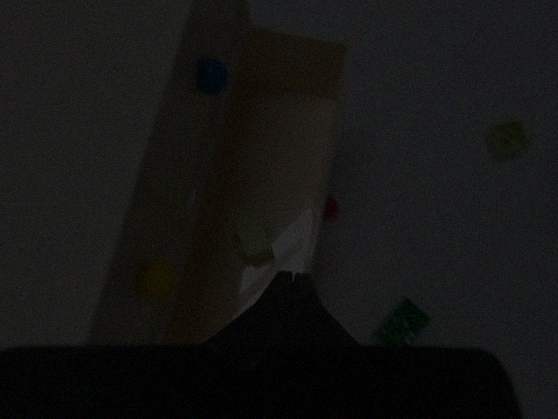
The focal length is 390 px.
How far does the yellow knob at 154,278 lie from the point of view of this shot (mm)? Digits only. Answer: 176
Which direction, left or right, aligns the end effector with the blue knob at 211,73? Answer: left
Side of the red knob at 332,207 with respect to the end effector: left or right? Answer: right
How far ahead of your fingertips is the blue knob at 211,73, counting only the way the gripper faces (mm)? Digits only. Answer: 108
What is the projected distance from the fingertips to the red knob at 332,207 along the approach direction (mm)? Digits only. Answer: 108
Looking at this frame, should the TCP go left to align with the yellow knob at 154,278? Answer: yes
